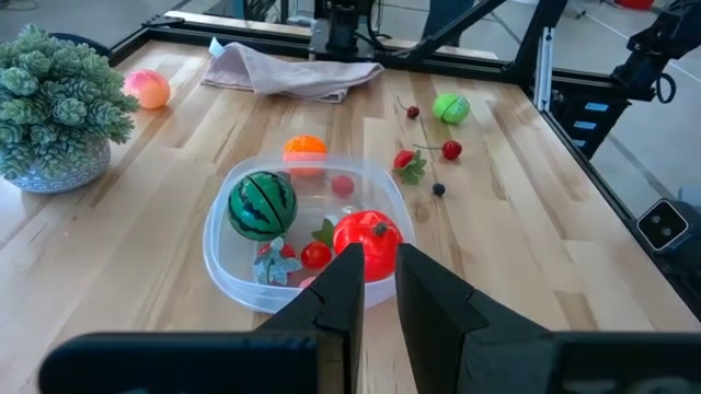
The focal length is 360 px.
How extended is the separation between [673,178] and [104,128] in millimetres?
2758

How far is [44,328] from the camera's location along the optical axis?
0.26m

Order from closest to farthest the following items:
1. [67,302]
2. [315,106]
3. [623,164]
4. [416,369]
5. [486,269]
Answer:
[416,369] → [67,302] → [486,269] → [315,106] → [623,164]

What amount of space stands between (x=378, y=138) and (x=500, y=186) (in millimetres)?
173

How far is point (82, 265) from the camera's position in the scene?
0.30 metres

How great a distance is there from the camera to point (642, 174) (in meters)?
2.09

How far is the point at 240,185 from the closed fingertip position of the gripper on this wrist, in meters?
0.22

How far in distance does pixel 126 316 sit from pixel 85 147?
0.523ft

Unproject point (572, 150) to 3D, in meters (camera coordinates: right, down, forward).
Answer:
(0.330, -0.075, 0.530)

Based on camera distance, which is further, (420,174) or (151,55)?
(151,55)

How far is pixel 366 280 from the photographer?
0.27 m

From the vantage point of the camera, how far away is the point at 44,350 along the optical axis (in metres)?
0.25

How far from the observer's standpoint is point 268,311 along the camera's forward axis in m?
0.27

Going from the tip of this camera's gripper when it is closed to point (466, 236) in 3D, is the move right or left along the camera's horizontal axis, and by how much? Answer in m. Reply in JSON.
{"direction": "right", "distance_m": 0.109}

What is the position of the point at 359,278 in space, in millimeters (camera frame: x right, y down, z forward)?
(1, 18, 82)

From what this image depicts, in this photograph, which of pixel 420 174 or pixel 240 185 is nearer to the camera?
pixel 240 185

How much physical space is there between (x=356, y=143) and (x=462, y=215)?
17.3 cm

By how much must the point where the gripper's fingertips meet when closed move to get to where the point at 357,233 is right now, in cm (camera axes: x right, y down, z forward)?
(-0.7, 0.8, 17.5)

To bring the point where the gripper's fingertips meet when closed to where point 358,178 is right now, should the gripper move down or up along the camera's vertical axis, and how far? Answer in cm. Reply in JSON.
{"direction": "up", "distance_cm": 4.2}

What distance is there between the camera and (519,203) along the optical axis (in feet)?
1.39

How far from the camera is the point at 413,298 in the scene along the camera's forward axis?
0.278 ft

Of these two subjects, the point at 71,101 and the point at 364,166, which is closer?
the point at 71,101

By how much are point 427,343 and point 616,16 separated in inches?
204.21

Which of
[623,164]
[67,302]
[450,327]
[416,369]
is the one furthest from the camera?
[623,164]

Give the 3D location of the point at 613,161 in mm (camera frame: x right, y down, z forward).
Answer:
(1603, -239, 2160)

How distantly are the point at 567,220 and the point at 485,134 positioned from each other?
0.19 meters

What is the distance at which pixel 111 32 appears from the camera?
0.63 metres
